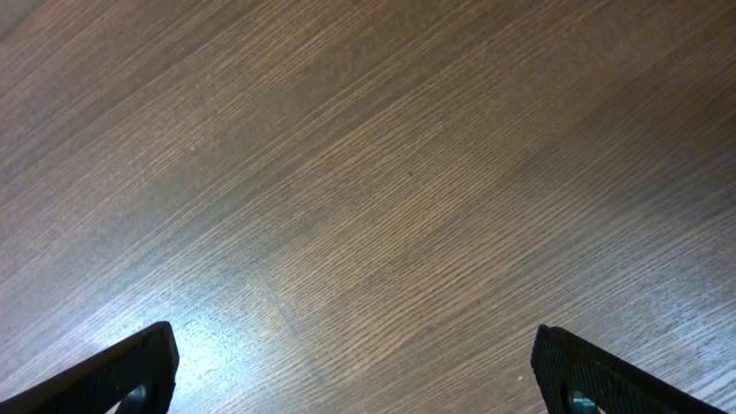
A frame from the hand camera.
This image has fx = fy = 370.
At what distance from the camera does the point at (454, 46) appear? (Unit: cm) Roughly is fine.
26
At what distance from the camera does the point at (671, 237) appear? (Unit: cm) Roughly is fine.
23
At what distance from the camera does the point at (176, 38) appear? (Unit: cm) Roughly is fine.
29
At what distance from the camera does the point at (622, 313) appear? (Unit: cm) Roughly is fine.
23
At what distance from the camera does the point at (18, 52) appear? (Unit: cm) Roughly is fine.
31
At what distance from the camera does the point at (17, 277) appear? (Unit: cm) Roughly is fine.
30
